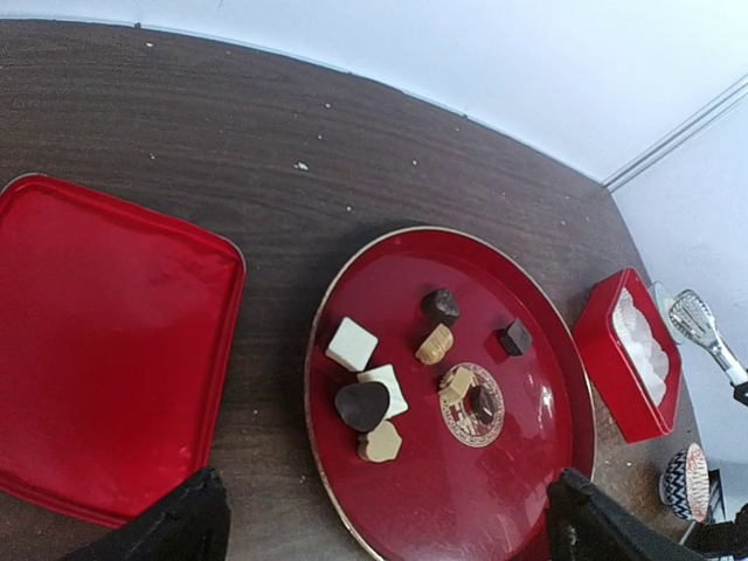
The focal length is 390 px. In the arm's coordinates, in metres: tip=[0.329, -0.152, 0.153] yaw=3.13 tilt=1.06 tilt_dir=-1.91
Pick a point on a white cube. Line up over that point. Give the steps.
White cube: at (352, 345)
Where the gripper would land: (262, 496)
Gap right in the image: about 0.043 m
Gap up in the image: about 0.099 m
Image right, in the arm's axes = (cos(yaw), sin(yaw)) = (cos(3.13), sin(3.13)) = (-1.000, 0.012)
Image up, in the arm's axes = (-sin(yaw), cos(yaw)) = (-0.012, -1.000)
Move = gap right * image right + gap up * image up = 0.043 * (-1.000, 0.012) + 0.099 * (-0.012, -1.000) = (-0.044, -0.098) m
Goal = tip + move = (0.329, -0.152) + (-0.044, -0.098) = (0.285, -0.250) m
Length of the move = sqrt((-0.044)^2 + (-0.098)^2) = 0.107 m
Lined up to begin with (within 0.02 m)? 0.107 >= 0.02, so no
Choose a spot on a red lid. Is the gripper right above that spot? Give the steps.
Red lid: at (120, 295)
Where the gripper would land: (262, 496)
Gap right in the image: about -0.107 m
Gap up in the image: about 0.098 m
Image right, in the arm's axes = (cos(yaw), sin(yaw)) = (cos(3.13), sin(3.13)) = (-1.000, 0.012)
Image up, in the arm's axes = (-sin(yaw), cos(yaw)) = (-0.012, -1.000)
Move = gap right * image right + gap up * image up = -0.107 * (-1.000, 0.012) + 0.098 * (-0.012, -1.000) = (0.106, -0.099) m
Goal = tip + move = (0.329, -0.152) + (0.106, -0.099) = (0.435, -0.251) m
Length of the move = sqrt(0.106^2 + (-0.099)^2) = 0.145 m
Lined up (within 0.02 m)? 0.145 >= 0.02, so no
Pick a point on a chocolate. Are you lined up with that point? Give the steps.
Chocolate: at (362, 403)
Where the gripper would land: (262, 496)
Gap right in the image: about 0.051 m
Gap up in the image: about 0.061 m
Image right, in the arm's axes = (cos(yaw), sin(yaw)) = (cos(3.13), sin(3.13)) = (-1.000, 0.012)
Image up, in the arm's axes = (-sin(yaw), cos(yaw)) = (-0.012, -1.000)
Move = gap right * image right + gap up * image up = 0.051 * (-1.000, 0.012) + 0.061 * (-0.012, -1.000) = (-0.052, -0.060) m
Goal = tip + move = (0.329, -0.152) + (-0.052, -0.060) = (0.277, -0.212) m
Length of the move = sqrt((-0.052)^2 + (-0.060)^2) = 0.079 m
Lined up (within 0.02 m)? 0.079 >= 0.02, so no
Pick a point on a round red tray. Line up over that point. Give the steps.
Round red tray: at (456, 497)
Where the gripper would land: (262, 496)
Gap right in the image: about 0.141 m
Gap up in the image: about 0.004 m
Image right, in the arm's axes = (cos(yaw), sin(yaw)) = (cos(3.13), sin(3.13)) = (-1.000, 0.012)
Image up, in the arm's axes = (-sin(yaw), cos(yaw)) = (-0.012, -1.000)
Move = gap right * image right + gap up * image up = 0.141 * (-1.000, 0.012) + 0.004 * (-0.012, -1.000) = (-0.141, -0.002) m
Goal = tip + move = (0.329, -0.152) + (-0.141, -0.002) = (0.188, -0.154) m
Length of the move = sqrt((-0.141)^2 + (-0.002)^2) = 0.141 m
Lined up to begin with (within 0.02 m)? 0.141 >= 0.02, so no
